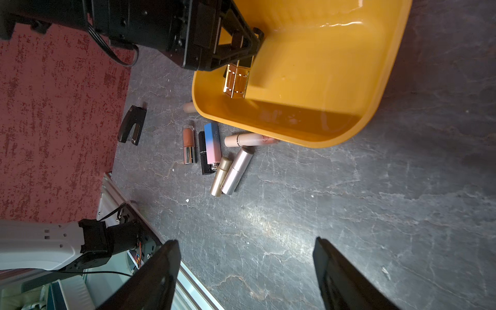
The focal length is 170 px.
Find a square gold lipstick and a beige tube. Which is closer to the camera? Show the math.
Square gold lipstick: pixel (235, 80), depth: about 23.1 cm
Beige tube: pixel (250, 139), depth: about 26.8 cm
Depths: 23.1 < 26.8
Closer to the camera: square gold lipstick
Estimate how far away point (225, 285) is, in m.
0.297
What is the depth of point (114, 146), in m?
0.647
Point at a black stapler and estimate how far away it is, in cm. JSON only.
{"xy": [135, 117], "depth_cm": 48.0}
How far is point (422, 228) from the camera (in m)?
0.168
